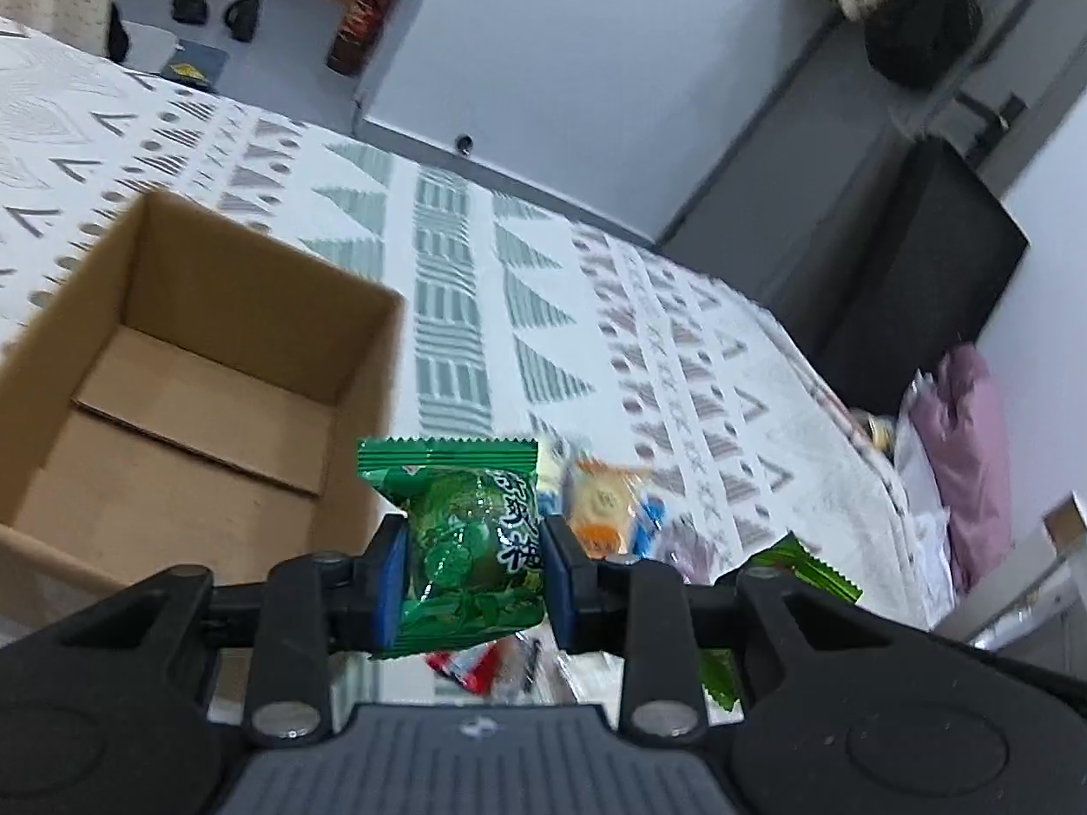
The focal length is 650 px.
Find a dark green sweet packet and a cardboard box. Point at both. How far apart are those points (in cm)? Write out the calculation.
Dark green sweet packet: pixel (462, 543), depth ≈ 13.2 cm
Cardboard box: pixel (171, 395), depth ≈ 32.9 cm
Difference across the image ≈ 16.7 cm
Depth difference = 32.9 - 13.2 = 19.7 cm
Total distance = √(difference across the image² + depth difference²) = √(16.7² + 19.7²) = 25.8 cm
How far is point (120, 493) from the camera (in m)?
0.279
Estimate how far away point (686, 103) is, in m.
1.555
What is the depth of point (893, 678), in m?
0.057
